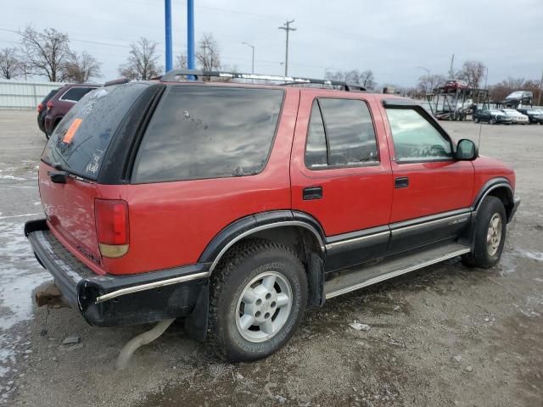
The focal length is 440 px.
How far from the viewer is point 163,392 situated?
2.69m

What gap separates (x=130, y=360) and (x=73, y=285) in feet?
2.56

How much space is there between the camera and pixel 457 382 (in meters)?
2.84

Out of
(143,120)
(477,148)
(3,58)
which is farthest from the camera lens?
(3,58)

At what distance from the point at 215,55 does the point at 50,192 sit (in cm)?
5328

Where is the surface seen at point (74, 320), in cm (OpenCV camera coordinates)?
(-156, 93, 351)

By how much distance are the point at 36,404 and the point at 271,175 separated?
193 centimetres

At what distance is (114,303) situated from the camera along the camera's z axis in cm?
239

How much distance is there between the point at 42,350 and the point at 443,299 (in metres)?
3.32

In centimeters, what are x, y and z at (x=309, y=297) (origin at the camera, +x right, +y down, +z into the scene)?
(28, 71, 335)

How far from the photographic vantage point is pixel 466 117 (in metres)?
43.9

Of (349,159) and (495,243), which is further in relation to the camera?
(495,243)

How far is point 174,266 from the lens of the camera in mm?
2549

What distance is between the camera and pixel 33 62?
61.6 m

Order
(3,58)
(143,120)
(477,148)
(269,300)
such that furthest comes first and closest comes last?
1. (3,58)
2. (477,148)
3. (269,300)
4. (143,120)

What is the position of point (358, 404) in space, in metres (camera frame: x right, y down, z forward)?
(0.51, 1.18, 2.62)

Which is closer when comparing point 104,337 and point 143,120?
point 143,120

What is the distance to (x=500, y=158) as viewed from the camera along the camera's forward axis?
48.4 ft

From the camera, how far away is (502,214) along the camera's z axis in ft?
16.0

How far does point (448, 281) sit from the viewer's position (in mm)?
4512

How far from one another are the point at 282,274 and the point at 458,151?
2.29 metres

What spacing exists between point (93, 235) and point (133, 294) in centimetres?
42
